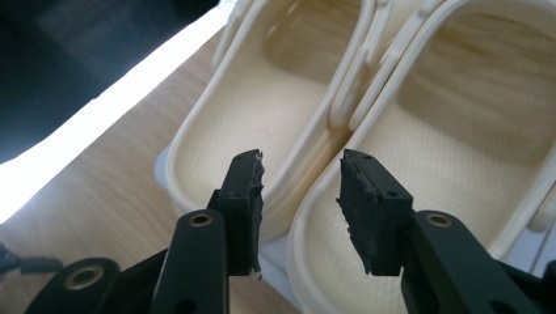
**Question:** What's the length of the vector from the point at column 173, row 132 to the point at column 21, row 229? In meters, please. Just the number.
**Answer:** 0.26

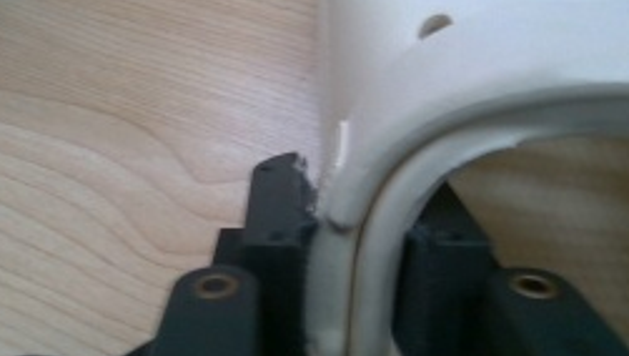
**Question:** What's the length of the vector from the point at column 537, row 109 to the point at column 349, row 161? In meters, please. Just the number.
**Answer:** 0.03

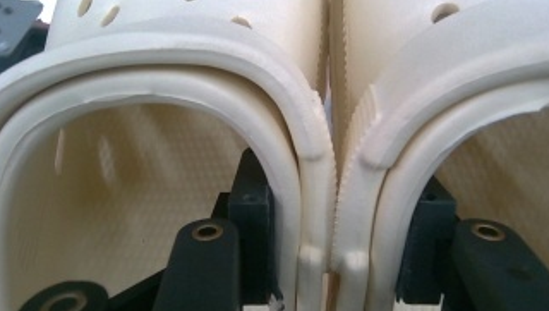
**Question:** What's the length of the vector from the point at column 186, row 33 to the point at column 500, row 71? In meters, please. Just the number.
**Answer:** 0.06

